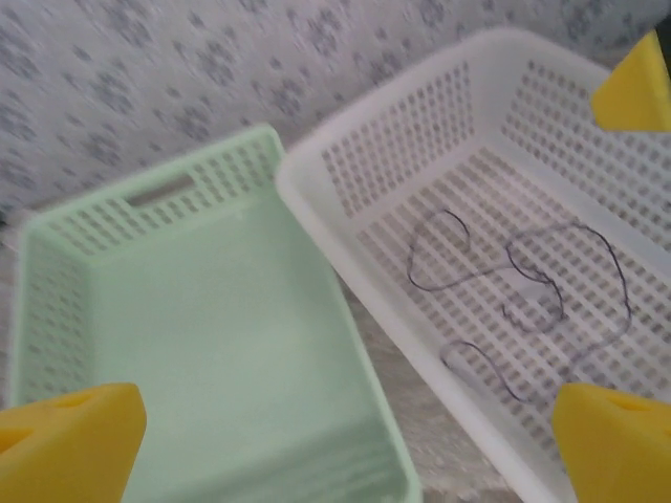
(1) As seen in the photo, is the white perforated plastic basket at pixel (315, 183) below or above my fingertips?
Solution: above
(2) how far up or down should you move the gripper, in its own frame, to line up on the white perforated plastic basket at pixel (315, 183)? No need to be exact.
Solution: down: 3 centimetres
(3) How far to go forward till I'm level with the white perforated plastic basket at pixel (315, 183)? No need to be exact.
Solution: 27 centimetres
